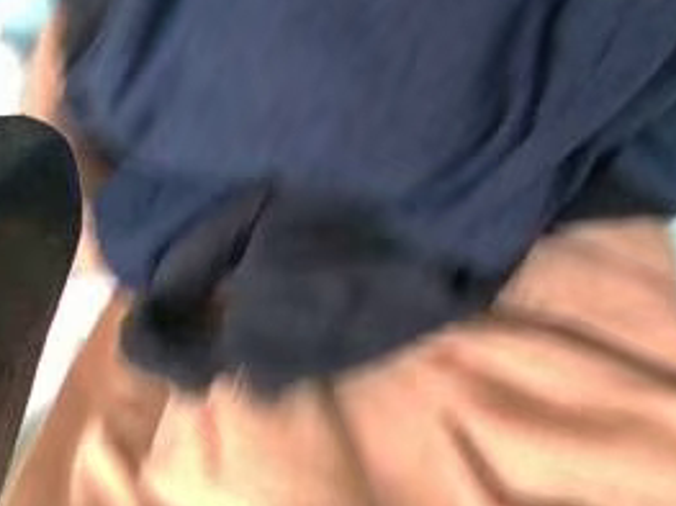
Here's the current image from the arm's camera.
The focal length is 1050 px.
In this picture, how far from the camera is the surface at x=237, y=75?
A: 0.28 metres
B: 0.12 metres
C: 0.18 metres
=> A
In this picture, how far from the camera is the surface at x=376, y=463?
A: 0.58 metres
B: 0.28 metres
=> B
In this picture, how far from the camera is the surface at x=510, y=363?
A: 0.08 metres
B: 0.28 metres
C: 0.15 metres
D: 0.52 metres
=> B
